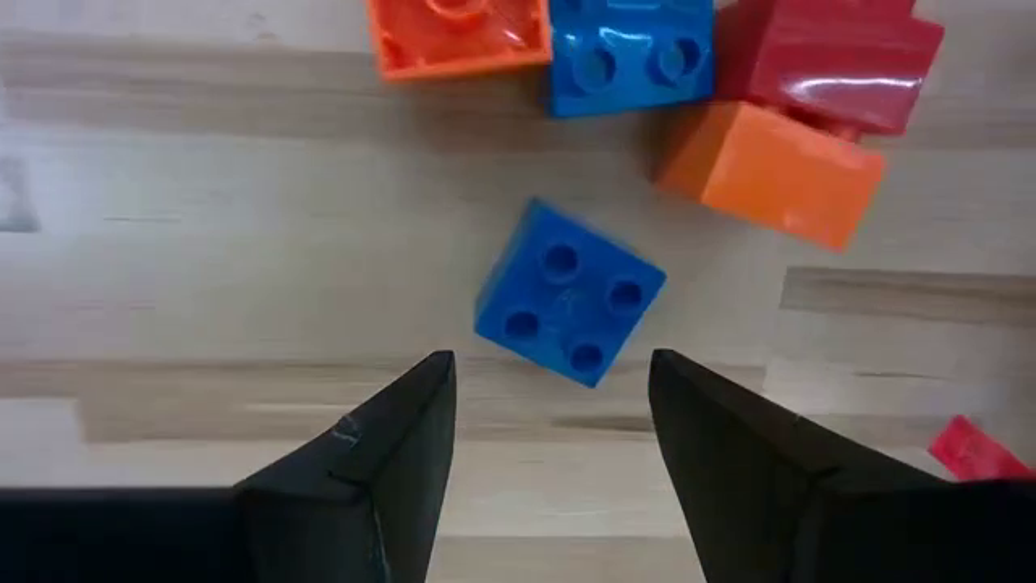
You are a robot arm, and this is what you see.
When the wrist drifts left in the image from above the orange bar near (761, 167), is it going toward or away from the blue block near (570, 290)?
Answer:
toward
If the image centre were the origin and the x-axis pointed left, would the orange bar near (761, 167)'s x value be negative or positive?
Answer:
negative
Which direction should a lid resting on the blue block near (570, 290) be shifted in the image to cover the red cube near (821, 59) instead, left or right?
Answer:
right
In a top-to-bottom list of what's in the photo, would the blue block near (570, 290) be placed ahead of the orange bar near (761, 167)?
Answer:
no
